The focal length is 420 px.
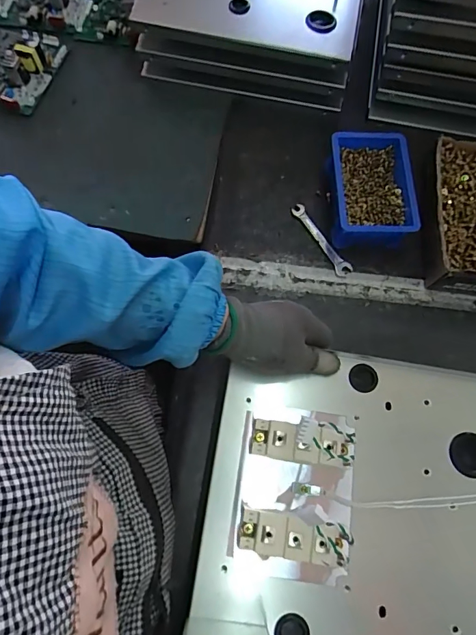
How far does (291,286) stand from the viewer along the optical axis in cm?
54.7

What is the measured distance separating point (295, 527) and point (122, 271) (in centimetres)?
26.3

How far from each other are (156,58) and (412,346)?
1.780 ft

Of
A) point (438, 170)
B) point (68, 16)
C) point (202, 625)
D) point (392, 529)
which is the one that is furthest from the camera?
point (68, 16)

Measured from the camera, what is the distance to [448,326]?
54.4 centimetres

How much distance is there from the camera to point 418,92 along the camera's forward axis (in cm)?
61.7

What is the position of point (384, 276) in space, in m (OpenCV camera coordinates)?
(0.195, -0.055, 0.561)

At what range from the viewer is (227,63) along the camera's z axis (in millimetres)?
610

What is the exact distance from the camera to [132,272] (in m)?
0.331

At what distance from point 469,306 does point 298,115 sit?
1.220ft

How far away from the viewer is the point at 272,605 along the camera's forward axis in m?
0.372

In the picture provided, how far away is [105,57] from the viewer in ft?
2.156

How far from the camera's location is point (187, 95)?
0.643 m

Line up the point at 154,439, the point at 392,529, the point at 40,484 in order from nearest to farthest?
the point at 40,484
the point at 392,529
the point at 154,439

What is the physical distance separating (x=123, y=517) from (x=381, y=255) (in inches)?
17.42

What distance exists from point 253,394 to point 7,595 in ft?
0.968

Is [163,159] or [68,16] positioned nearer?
[163,159]

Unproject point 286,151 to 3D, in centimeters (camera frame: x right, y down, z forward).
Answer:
(7.1, -24.5, 62.4)

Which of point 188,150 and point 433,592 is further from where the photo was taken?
point 188,150

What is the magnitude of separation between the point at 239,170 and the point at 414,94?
0.931ft

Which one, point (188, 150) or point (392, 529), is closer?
point (392, 529)

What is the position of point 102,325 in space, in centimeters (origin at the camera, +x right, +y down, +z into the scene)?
(-10.3, 0.6, 32.0)

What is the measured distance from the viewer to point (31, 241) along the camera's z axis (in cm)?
27.7
